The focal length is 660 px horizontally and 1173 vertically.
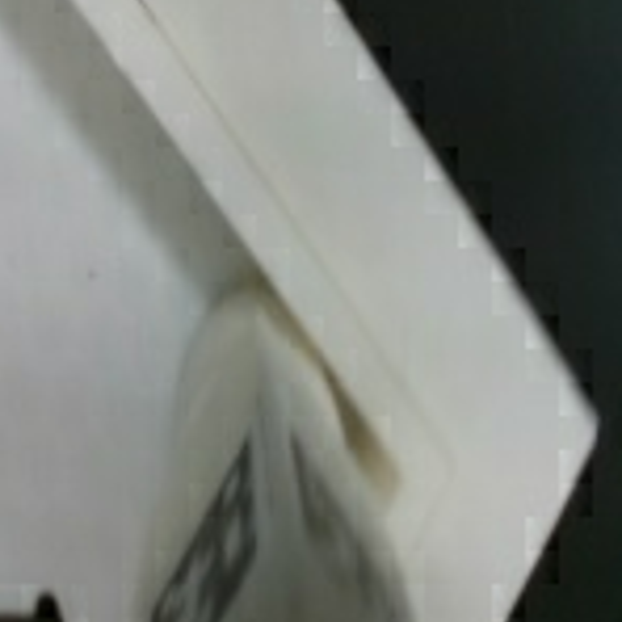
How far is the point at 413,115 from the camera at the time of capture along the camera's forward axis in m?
0.14

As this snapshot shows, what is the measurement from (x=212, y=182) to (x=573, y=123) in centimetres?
8.3

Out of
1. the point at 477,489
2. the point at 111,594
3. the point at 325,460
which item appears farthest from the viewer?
the point at 111,594

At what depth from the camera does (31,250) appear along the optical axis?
0.432 ft

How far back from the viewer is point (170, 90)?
106mm

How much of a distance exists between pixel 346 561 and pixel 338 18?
2.00 inches

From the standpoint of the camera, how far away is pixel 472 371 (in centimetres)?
12.0

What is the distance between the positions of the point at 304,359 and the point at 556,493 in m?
0.05

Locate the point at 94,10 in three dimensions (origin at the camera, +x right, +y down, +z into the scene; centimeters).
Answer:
(-3.4, -2.6, 10.3)

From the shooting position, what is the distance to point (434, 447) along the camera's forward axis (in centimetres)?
12.1

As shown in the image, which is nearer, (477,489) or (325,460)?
(325,460)

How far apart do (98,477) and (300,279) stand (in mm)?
56

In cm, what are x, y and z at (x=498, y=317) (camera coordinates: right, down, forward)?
(3.3, 0.1, 12.0)

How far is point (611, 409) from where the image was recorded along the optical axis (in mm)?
157

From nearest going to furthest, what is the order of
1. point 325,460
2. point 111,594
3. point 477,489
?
point 325,460
point 477,489
point 111,594

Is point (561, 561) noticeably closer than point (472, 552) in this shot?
No

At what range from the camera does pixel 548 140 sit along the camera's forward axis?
14.6cm

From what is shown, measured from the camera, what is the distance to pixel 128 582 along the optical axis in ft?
0.47

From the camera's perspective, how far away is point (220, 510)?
0.09 metres

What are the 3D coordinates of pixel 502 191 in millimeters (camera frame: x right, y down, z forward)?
(42, -15, 146)

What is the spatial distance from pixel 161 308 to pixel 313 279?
39 mm

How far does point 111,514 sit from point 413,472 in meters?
0.07
